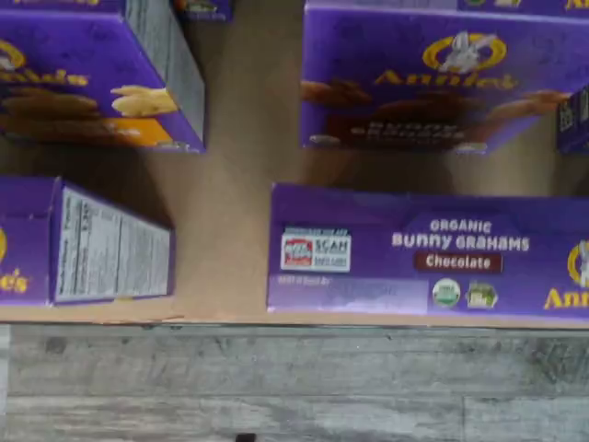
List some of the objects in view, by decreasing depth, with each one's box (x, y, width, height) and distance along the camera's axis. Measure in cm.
- purple snack box: [301, 0, 288, 153], 26.0 cm
- purple snack box: [0, 0, 205, 152], 25.8 cm
- purple snack box: [0, 177, 175, 129], 20.3 cm
- purple snack box: [268, 185, 321, 135], 19.6 cm

